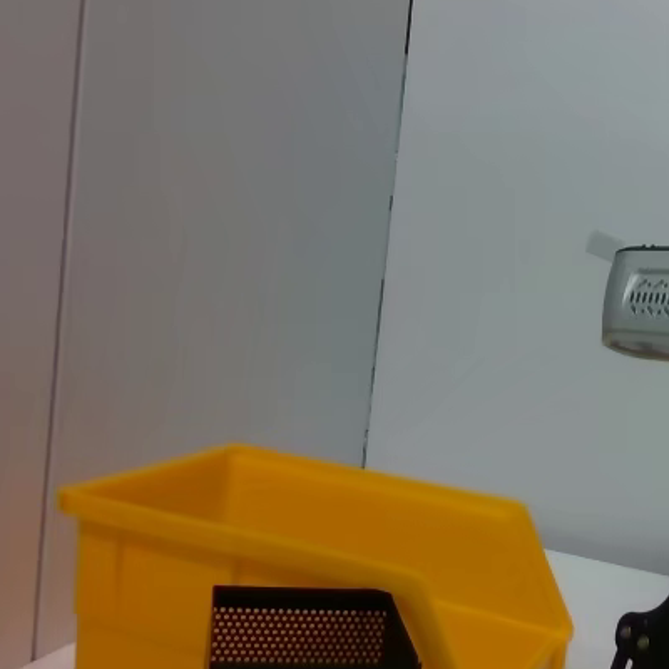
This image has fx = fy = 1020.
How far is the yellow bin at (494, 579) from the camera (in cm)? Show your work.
True span ≈ 23.1 cm
Edge pixels: (77, 583), (554, 583)
Span in pixels = 554 − 77 = 477 px
Distance from the camera = focal length × true span / span in pixels = 1020 × 23.1 / 477 = 49.4 cm
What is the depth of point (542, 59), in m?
0.88
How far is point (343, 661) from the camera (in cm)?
41.7
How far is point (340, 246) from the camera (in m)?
0.84
